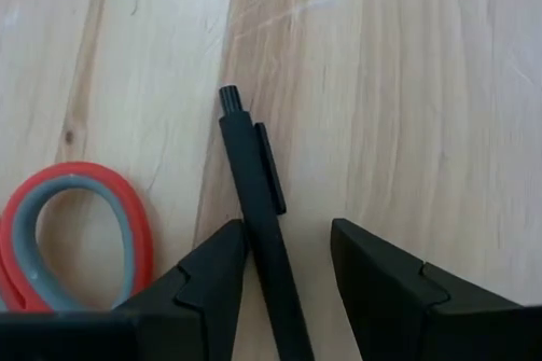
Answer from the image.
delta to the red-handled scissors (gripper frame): Left by 6.6 centimetres, then down by 0.0 centimetres, then back by 2.7 centimetres
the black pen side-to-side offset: Left by 1.1 centimetres
